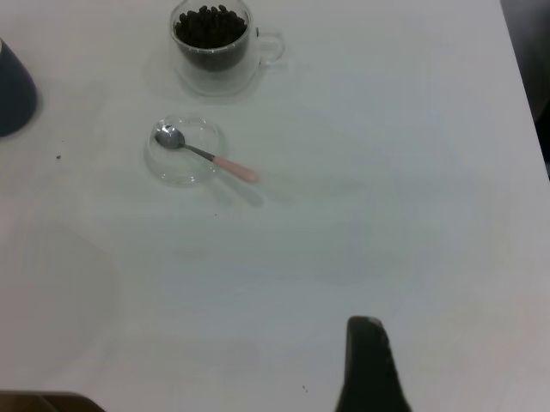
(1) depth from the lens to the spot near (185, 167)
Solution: 21.5 inches
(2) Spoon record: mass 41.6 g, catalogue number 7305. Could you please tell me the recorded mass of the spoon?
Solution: The recorded mass of the spoon is 41.6 g.
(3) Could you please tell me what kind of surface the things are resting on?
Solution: A pale, smooth tabletop
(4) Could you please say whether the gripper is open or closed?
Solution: I can't tell for certain, because only one dark, finger-like part is visible at the bottom edge.
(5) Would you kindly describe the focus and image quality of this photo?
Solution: The image is rather soft and slightly blurry, with little fine detail.
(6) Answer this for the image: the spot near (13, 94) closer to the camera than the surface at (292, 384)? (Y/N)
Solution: N
